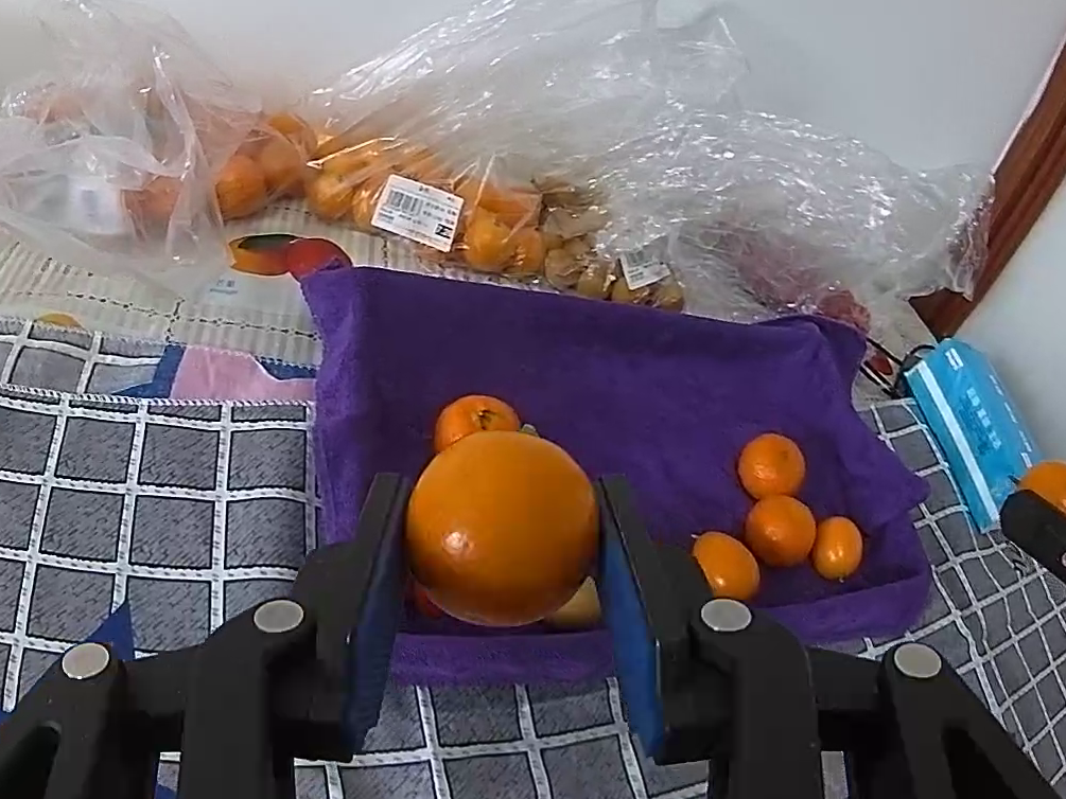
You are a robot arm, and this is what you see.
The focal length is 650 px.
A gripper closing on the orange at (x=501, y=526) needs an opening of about 1.2 inches.
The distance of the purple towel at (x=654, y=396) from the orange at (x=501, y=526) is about 12.3 inches.
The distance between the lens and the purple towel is 15.4 inches.
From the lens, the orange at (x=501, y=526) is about 3.7 inches away.
